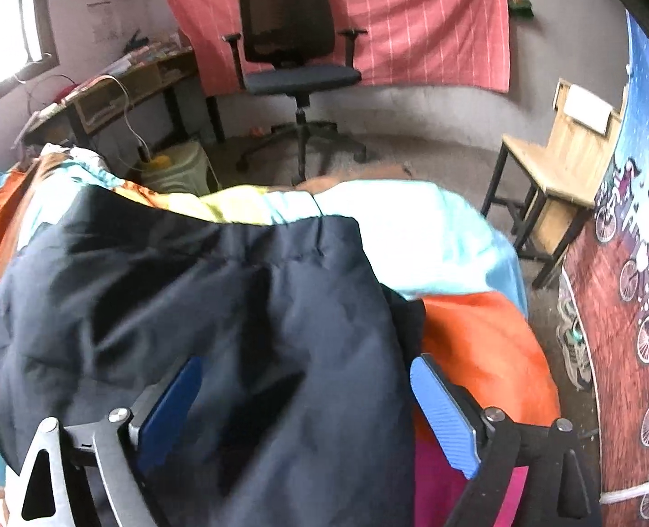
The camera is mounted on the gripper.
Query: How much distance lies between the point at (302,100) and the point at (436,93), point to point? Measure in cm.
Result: About 85.4 centimetres, straight-line.
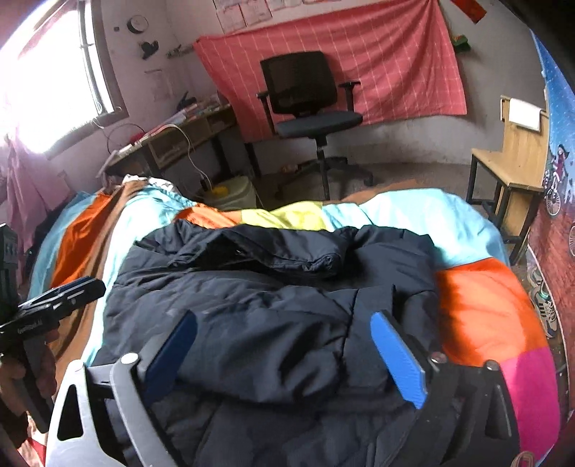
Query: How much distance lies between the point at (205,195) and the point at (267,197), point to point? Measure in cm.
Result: About 66.0 centimetres, straight-line.
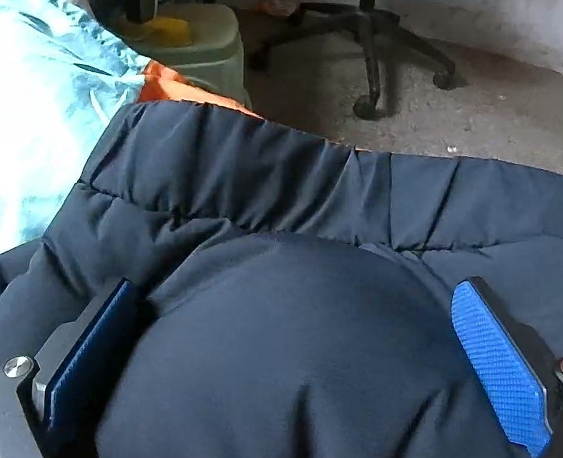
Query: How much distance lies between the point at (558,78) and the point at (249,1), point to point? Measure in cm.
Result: About 141.8 centimetres, straight-line.
